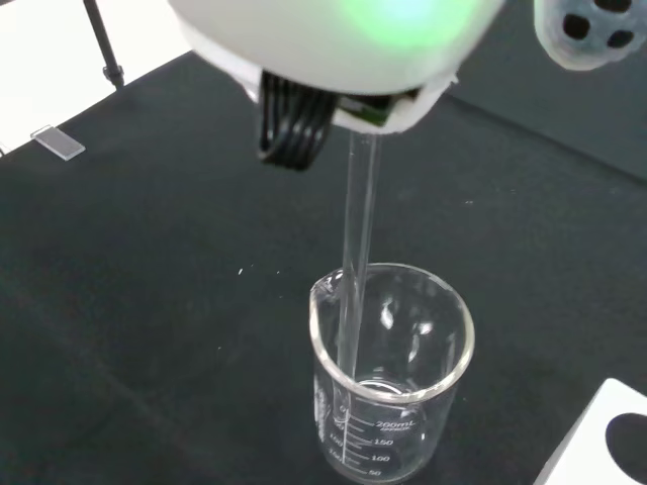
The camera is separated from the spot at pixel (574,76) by 56.3cm.
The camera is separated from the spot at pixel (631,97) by 54.2cm.
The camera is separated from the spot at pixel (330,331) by 28.1cm.
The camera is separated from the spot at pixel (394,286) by 28.8cm.
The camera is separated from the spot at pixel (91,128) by 50.5cm.
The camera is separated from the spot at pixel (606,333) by 37.9cm.
